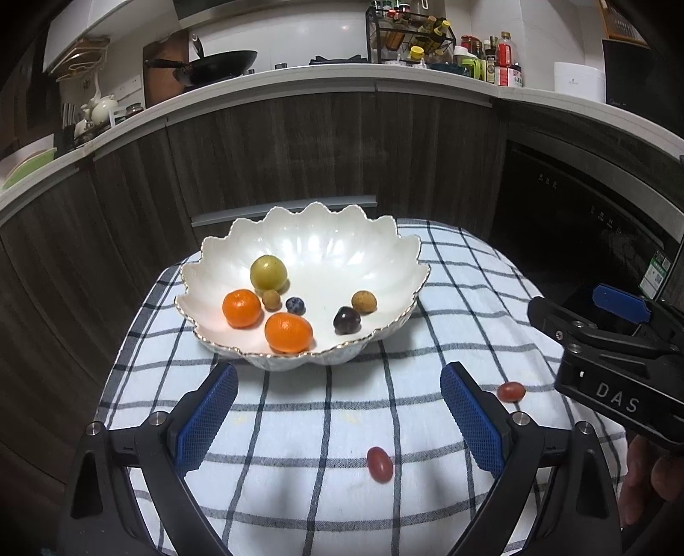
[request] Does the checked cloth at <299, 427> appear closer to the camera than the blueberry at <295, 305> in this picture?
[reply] yes
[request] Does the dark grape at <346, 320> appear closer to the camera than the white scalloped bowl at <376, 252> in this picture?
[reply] yes
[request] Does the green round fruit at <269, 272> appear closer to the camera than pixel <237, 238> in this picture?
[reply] yes
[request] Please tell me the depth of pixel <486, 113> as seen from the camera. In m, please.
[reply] Roughly 0.547 meters from the viewpoint.
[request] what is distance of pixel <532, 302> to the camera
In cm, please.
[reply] 12.4 centimeters or so.
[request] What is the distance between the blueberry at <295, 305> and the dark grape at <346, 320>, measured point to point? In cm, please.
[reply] That's roughly 6.4 centimeters.
